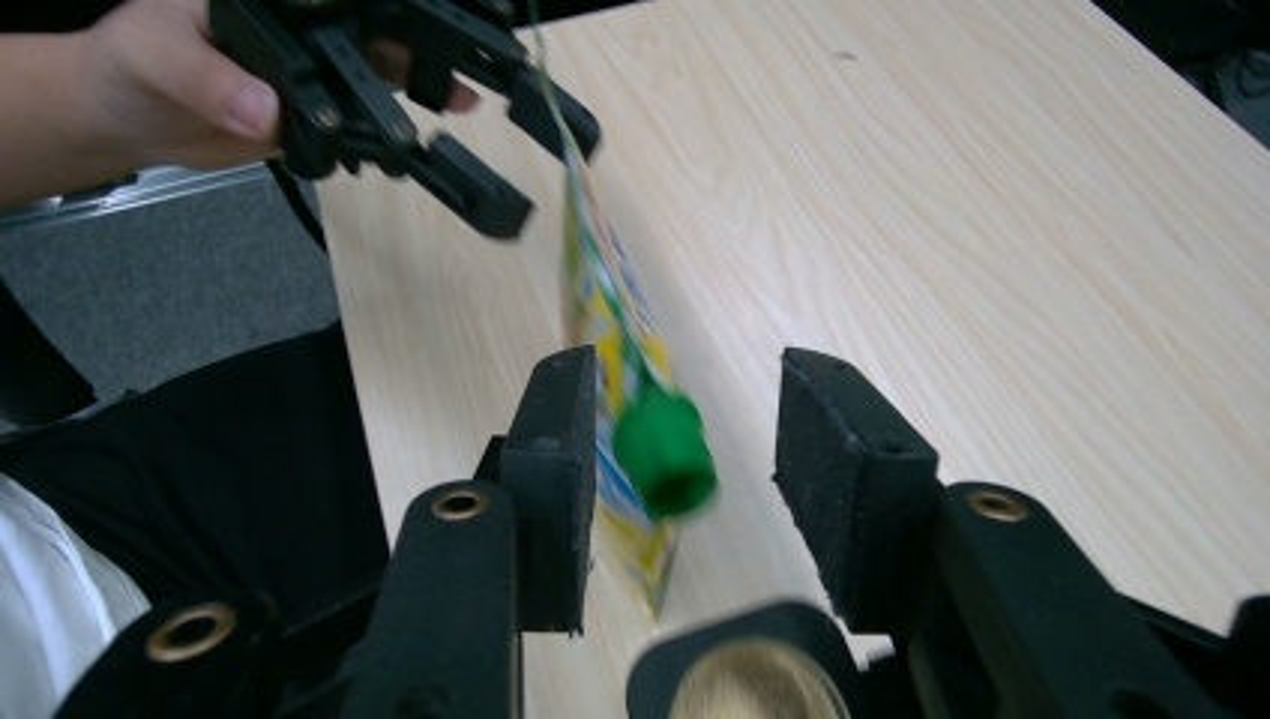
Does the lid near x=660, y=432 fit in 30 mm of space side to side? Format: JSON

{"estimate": true}

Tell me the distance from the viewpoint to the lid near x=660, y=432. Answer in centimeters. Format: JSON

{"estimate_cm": 12.8}

